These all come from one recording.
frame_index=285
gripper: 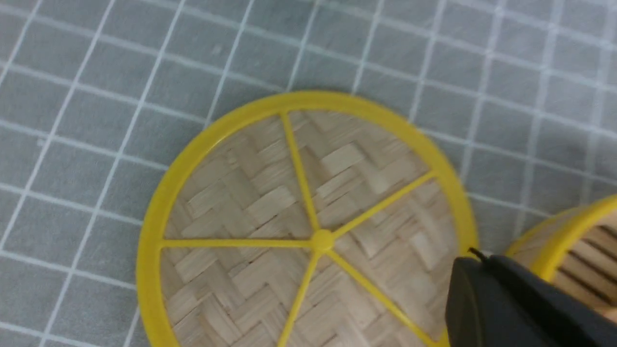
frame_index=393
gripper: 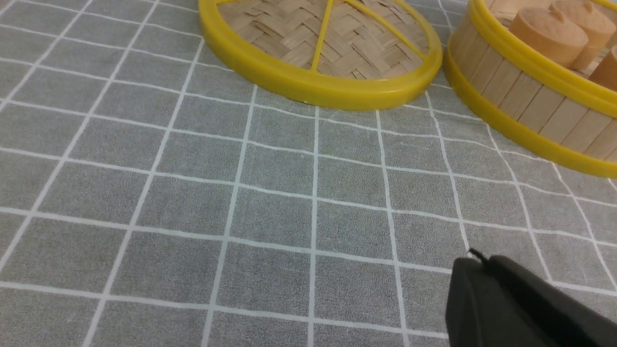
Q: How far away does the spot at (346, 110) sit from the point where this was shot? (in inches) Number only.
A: 13.5
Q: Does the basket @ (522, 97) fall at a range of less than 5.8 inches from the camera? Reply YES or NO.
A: NO.
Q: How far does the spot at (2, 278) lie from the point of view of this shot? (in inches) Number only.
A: 7.8
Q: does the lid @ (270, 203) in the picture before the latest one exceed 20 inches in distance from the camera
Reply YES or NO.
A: NO.
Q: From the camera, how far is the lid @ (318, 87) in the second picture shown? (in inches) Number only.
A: 12.9
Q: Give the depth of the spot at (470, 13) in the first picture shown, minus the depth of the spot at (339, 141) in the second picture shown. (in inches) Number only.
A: 2.6
